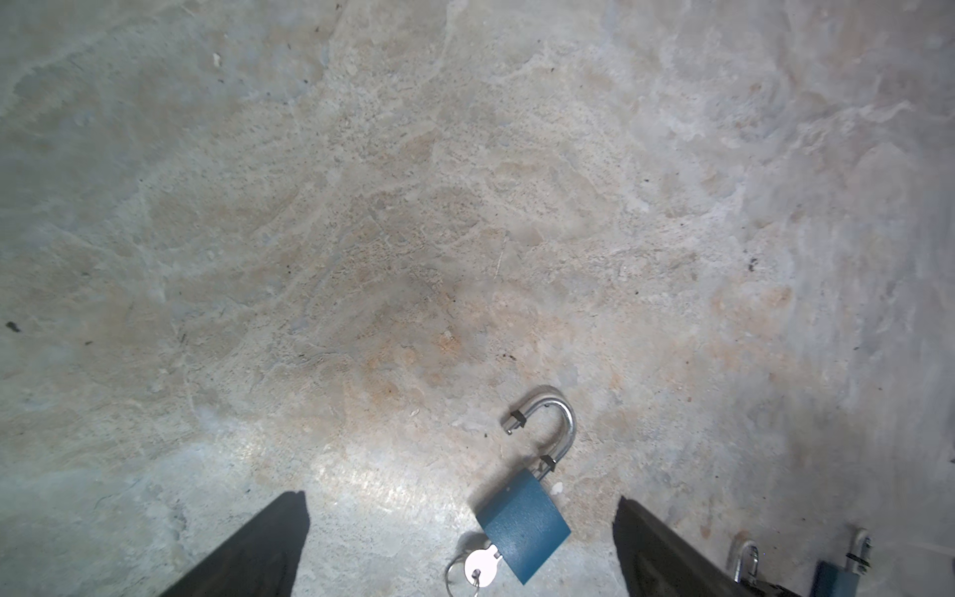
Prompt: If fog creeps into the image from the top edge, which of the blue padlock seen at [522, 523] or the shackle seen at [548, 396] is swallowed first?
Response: the shackle

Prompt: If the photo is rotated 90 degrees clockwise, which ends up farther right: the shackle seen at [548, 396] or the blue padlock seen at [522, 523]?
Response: the shackle

